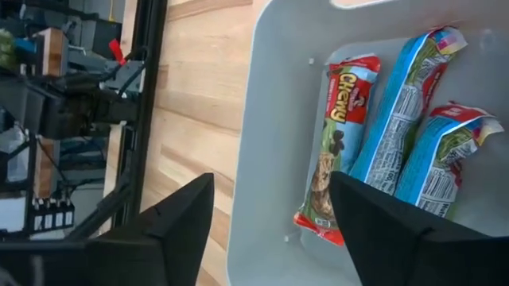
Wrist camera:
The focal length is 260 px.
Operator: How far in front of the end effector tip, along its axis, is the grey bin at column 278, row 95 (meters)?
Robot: About 0.09 m
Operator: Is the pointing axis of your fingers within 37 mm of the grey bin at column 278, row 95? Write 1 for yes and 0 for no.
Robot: 1
